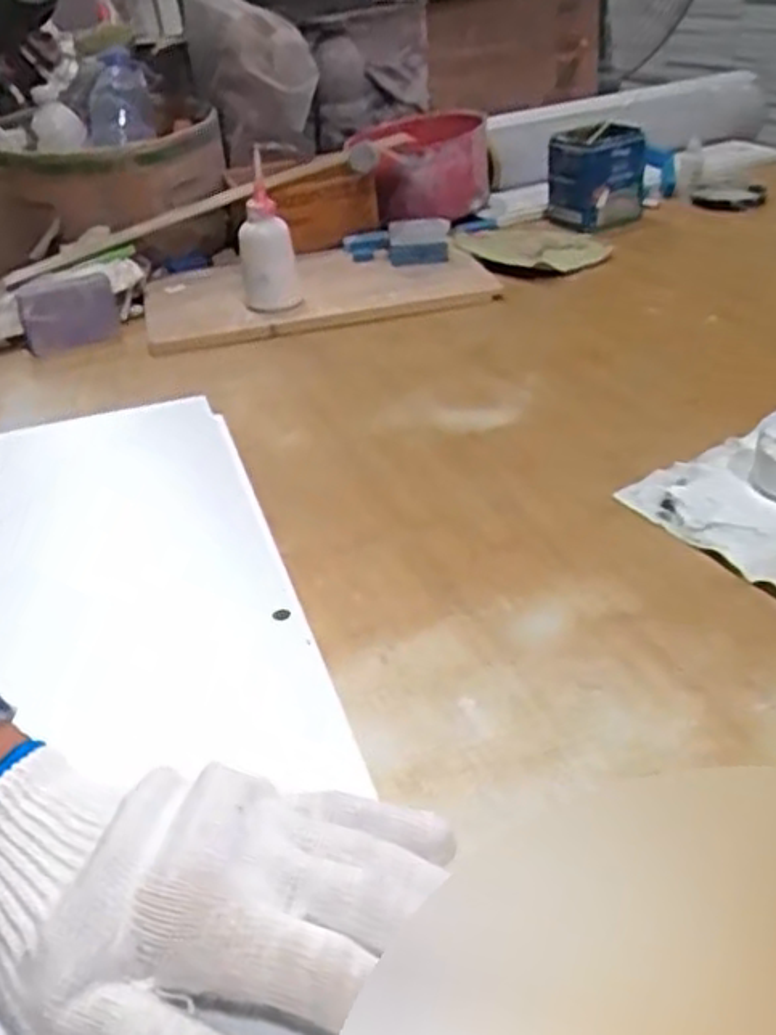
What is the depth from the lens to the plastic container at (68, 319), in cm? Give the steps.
Edges: (21, 324), (117, 300)
Actual size parallel to the image plane ≈ 11.1 cm
Apparent size = sqrt((117 - 21)^2 + (324 - 300)^2) = 99 px
Focal length ≈ 960 px
Distance = focal length * actual size / apparent size = 960 * 11.1 / 99 = 107.6 cm
